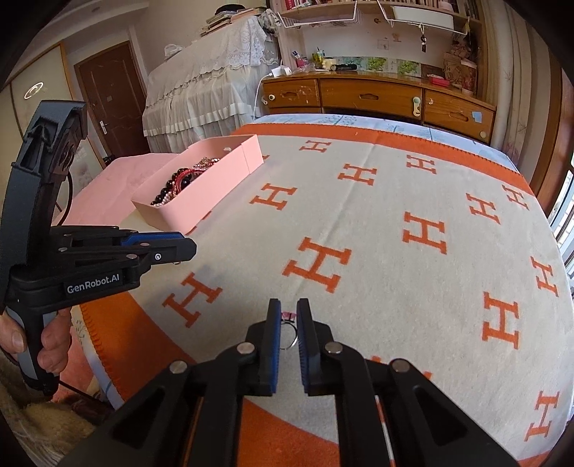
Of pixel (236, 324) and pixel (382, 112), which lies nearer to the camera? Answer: pixel (236, 324)
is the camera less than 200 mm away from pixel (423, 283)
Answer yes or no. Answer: yes
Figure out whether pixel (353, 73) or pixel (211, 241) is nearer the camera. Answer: pixel (211, 241)
